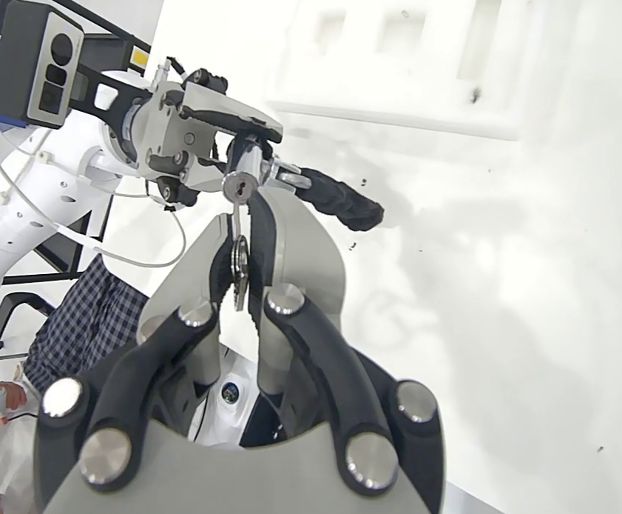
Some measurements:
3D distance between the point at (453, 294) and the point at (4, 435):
90.6 cm
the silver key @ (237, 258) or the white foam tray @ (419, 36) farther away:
the white foam tray
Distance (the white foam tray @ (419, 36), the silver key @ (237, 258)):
40.2 cm
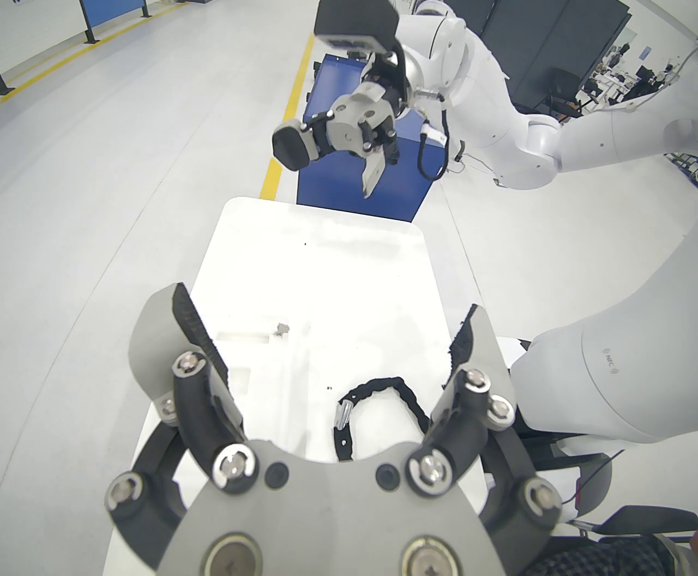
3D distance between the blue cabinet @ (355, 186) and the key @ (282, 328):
51.5 cm
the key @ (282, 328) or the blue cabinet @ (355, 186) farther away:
the blue cabinet
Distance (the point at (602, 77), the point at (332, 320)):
859.8 cm
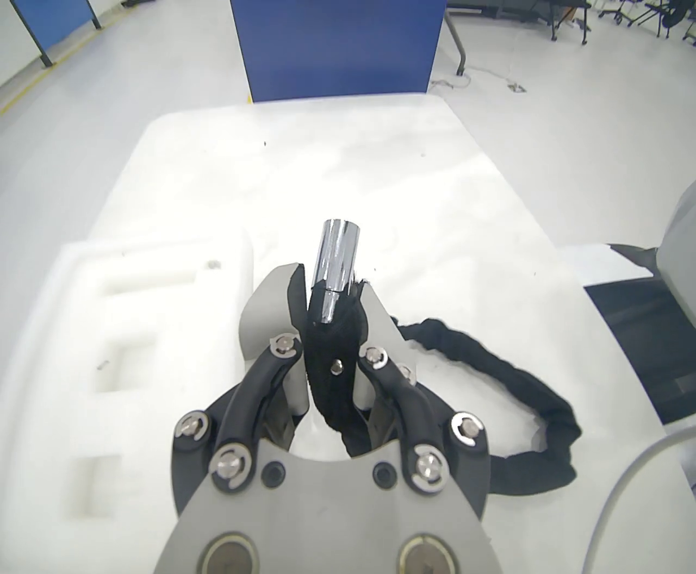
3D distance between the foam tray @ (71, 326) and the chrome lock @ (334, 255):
26.9 cm
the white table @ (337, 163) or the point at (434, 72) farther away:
the point at (434, 72)
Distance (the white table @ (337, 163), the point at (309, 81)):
28.9 cm
